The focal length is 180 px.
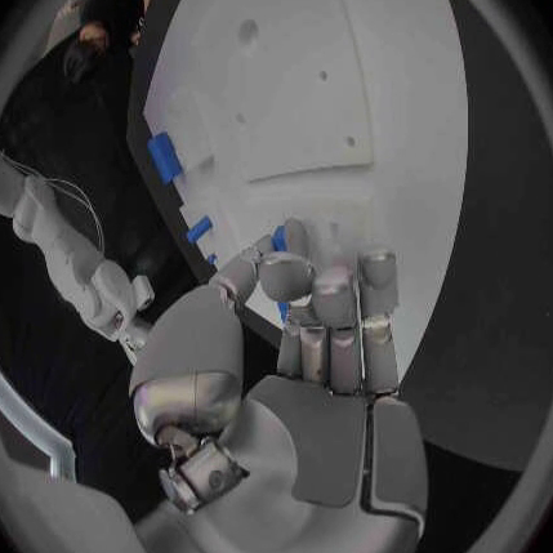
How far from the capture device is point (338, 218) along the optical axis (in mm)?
110

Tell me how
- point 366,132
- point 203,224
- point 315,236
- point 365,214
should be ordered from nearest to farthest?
point 366,132
point 365,214
point 315,236
point 203,224

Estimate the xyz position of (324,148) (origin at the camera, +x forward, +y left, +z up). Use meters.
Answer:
(0.089, -0.028, 0.059)

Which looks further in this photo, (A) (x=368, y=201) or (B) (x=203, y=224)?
(B) (x=203, y=224)

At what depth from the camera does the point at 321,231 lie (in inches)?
4.92

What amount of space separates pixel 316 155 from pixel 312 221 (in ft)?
0.130

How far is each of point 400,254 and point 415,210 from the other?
27 mm

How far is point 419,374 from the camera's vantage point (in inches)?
5.58

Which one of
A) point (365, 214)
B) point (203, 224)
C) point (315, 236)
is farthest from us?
point (203, 224)

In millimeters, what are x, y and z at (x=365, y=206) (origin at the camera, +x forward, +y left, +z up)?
(93, -52, 33)

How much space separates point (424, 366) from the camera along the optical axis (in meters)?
0.132

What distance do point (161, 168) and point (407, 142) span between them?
0.274m

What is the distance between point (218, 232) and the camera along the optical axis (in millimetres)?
231

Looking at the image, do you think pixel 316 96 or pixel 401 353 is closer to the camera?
pixel 316 96

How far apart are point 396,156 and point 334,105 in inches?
1.51

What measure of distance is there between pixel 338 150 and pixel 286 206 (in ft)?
0.187

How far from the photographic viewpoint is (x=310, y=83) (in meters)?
0.071

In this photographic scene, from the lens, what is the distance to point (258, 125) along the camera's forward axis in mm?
106

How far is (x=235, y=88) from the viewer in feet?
0.325

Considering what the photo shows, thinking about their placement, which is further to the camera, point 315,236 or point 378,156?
point 315,236

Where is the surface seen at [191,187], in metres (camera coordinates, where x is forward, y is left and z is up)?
(0.236, 0.128, 0.108)

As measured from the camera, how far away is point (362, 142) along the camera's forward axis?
0.074 metres

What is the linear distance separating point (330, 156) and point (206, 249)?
267 mm
